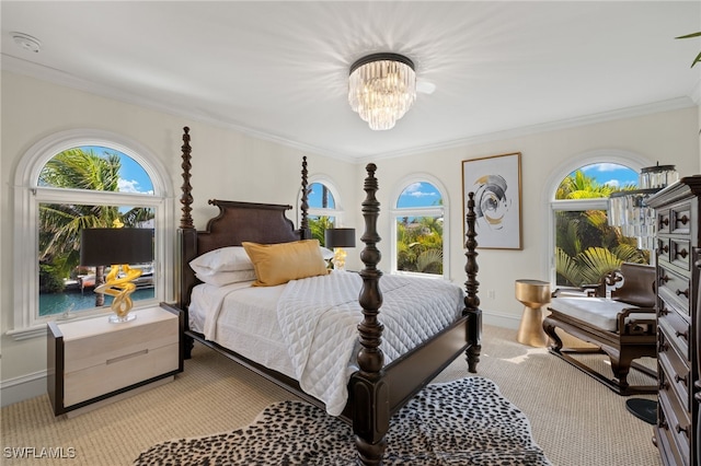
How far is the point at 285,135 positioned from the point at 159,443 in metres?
3.43

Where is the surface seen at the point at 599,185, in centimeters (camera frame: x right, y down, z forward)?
(287, -55, 349)

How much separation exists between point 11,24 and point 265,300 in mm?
2385

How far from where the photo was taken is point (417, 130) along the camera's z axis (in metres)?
3.93

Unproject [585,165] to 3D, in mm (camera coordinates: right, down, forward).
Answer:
(2752, -789, 3549)

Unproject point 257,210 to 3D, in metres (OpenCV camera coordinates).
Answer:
(-1.15, -0.28, 3.76)

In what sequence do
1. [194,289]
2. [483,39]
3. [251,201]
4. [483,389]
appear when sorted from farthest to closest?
[251,201] > [194,289] > [483,389] > [483,39]

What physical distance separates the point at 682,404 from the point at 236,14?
115 inches

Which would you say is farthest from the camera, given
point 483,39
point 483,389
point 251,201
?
point 251,201

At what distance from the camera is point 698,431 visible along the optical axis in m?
1.06

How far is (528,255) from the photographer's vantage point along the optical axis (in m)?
3.85

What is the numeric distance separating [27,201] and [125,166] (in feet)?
2.53

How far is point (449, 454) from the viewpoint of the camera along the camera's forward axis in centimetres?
176

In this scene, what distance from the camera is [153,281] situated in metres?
3.09

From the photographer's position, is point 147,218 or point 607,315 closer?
point 607,315

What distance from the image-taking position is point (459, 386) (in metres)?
2.50

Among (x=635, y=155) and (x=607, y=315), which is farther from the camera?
(x=635, y=155)

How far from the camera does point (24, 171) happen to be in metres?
2.35

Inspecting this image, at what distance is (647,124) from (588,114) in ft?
1.74

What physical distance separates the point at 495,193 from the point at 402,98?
2.41 m

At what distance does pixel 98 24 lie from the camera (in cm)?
190

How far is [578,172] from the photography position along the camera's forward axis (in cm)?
360

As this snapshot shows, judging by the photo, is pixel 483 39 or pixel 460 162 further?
pixel 460 162
